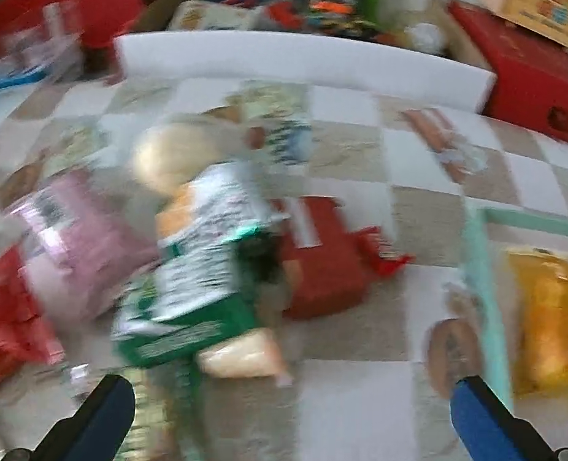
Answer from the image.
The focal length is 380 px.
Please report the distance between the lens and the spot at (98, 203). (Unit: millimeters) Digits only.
206

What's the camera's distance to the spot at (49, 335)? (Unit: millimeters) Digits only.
154

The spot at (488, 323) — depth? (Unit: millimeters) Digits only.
187

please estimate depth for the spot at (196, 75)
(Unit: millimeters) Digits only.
377

